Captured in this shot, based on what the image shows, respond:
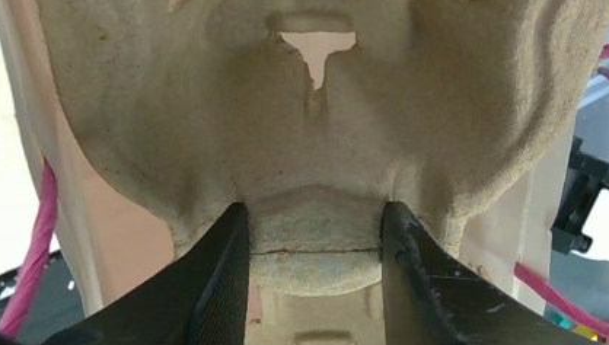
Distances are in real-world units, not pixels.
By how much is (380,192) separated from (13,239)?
0.318 metres

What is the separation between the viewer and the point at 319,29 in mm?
149

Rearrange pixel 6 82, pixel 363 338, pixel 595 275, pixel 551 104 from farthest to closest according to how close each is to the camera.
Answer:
pixel 595 275 > pixel 6 82 > pixel 363 338 > pixel 551 104

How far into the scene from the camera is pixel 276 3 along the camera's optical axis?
14.6 cm

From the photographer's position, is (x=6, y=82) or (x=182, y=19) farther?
(x=6, y=82)

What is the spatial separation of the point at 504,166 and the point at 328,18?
0.175 ft

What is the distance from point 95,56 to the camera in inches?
4.68

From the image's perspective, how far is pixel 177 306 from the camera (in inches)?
3.41

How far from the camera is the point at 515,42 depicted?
0.401ft

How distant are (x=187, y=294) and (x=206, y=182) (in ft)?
0.174

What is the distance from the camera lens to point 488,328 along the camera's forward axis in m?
0.077

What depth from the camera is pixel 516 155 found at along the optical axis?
13.2 cm

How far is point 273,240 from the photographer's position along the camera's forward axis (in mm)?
146

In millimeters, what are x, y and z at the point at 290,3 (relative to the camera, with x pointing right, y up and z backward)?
(-3, 40, -147)

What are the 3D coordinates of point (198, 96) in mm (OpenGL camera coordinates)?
(-24, 17, -143)

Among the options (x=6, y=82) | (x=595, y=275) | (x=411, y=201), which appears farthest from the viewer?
(x=595, y=275)

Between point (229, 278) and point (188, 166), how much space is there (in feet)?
0.129

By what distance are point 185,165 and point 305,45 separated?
41 millimetres

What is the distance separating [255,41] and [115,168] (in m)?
0.045

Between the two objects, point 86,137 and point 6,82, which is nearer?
point 86,137

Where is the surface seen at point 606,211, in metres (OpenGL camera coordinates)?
(0.198, -0.026, -0.408)

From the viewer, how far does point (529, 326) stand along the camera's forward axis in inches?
3.04

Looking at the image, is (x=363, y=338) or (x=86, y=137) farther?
(x=363, y=338)
